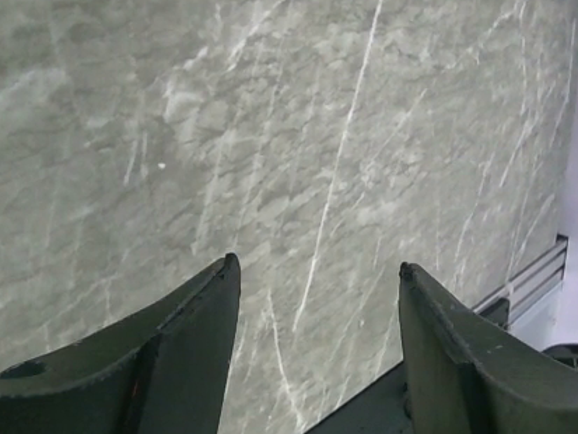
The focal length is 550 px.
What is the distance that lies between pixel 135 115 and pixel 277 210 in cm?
12.1

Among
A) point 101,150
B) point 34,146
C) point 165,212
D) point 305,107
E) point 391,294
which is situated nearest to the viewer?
point 34,146

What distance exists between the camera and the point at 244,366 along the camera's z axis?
1.286 feet

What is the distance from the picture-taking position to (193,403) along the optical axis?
0.109m

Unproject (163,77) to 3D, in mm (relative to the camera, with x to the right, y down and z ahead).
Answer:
(-66, -73, 294)

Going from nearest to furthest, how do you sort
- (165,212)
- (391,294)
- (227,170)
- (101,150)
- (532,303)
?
(101,150) < (165,212) < (227,170) < (391,294) < (532,303)

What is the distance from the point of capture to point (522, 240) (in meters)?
0.671

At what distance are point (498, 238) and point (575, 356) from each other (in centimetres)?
15.8

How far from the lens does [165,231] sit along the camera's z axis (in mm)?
320

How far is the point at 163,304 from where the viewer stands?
0.112 m

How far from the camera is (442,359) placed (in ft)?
0.289

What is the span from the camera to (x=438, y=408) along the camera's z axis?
0.091 m

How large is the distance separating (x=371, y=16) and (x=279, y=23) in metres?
0.087

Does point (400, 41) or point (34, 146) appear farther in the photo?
point (400, 41)

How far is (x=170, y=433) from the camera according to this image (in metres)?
0.096

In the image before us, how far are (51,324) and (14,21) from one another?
5.73 inches

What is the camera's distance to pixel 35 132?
26.0 cm

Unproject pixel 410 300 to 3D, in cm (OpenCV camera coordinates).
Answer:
(2.9, 2.0, 12.8)

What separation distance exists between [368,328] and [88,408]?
0.437m

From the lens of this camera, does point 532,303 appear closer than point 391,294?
No

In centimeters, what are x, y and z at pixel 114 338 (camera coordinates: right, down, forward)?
(-2.9, 2.0, 9.4)

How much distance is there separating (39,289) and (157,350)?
0.218 metres

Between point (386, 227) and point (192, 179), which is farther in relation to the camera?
point (386, 227)
